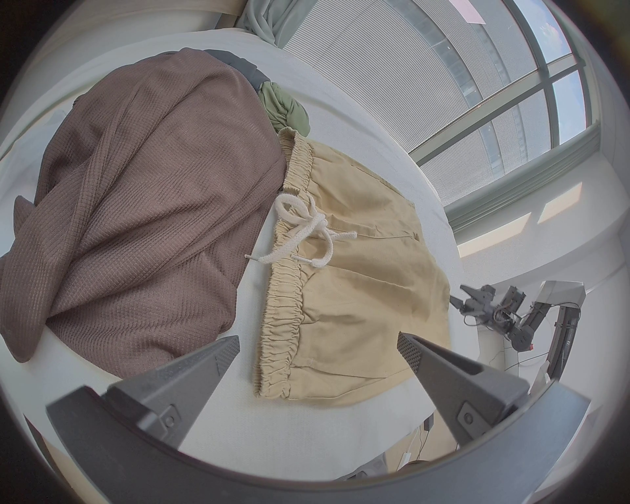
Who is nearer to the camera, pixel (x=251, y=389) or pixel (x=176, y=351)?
pixel (x=176, y=351)
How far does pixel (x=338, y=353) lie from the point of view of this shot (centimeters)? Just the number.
16.4
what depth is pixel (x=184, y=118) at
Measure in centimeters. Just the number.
10.1
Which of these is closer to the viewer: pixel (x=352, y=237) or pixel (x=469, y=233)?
pixel (x=352, y=237)
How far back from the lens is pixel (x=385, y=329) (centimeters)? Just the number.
21.0
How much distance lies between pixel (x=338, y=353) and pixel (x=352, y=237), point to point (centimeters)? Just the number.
13.5
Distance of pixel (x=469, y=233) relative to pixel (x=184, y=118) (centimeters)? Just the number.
242.6
